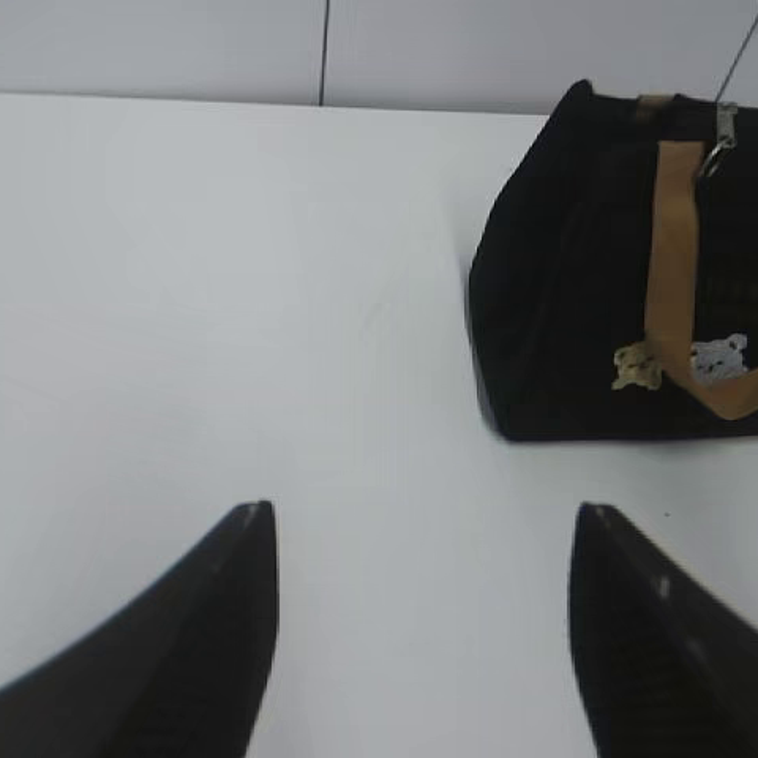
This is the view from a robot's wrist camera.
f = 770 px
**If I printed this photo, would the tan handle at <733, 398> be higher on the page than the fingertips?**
Yes.

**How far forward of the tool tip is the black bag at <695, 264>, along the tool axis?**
About 10.2in, forward only.

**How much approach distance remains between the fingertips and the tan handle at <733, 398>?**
11.0in in the pointing direction.

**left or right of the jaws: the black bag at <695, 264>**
From what I can see, right.

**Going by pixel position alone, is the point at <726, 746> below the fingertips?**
Yes.

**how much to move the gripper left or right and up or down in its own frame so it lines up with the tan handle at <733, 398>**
The gripper should go 6.5in to the right and 3.6in down.

